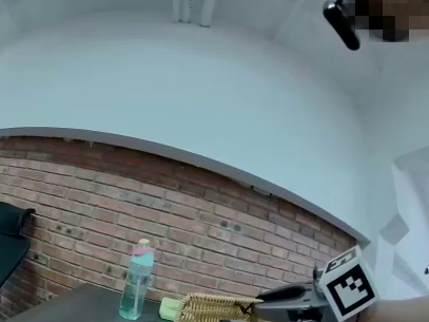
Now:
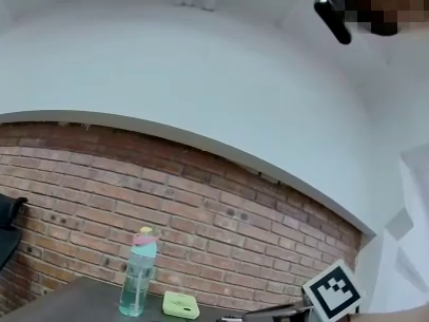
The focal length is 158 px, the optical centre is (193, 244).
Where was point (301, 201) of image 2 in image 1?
[294, 211]
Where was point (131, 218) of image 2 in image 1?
[132, 229]
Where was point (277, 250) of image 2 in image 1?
[270, 259]
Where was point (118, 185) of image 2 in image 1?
[120, 199]
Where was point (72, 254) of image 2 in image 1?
[76, 263]
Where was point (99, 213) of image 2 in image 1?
[102, 225]
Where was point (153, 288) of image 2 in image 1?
[151, 295]
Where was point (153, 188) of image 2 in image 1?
[152, 202]
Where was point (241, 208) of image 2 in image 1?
[235, 220]
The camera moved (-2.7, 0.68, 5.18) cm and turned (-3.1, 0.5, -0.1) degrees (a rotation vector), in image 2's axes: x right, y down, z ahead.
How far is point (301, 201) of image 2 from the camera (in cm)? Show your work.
In image 1: (294, 211)
Lens distortion: too large to triangulate
Estimated depth: about 78.7 cm
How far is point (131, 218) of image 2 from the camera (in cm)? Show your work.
In image 1: (132, 229)
Lens distortion: small
Corrected for the turn = (132, 229) rotated by (3.1, -0.5, 0.1) degrees = (130, 220)
Disparity in y = 220 - 218 = 2 px, too small to triangulate
Estimated depth: about 65.3 cm
